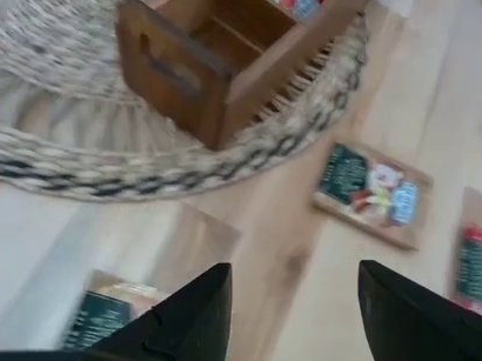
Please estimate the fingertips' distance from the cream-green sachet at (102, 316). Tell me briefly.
Straight-line range from the fingertips to the cream-green sachet at (102, 316): 12.5 centimetres.

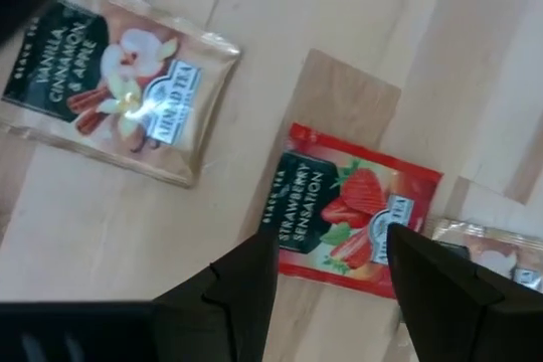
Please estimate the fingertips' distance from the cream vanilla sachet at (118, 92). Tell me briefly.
Straight-line range from the fingertips to the cream vanilla sachet at (118, 92): 10.1 centimetres.

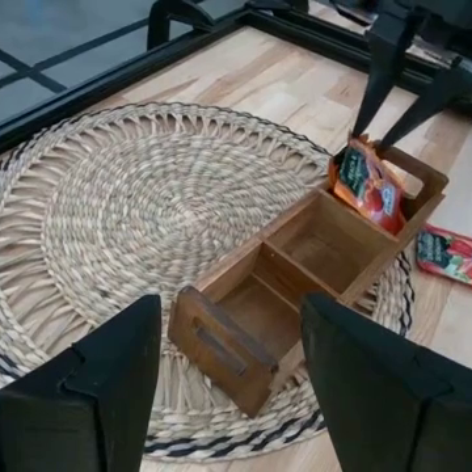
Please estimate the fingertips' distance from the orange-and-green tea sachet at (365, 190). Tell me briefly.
Straight-line range from the fingertips to the orange-and-green tea sachet at (365, 190): 26.5 centimetres.

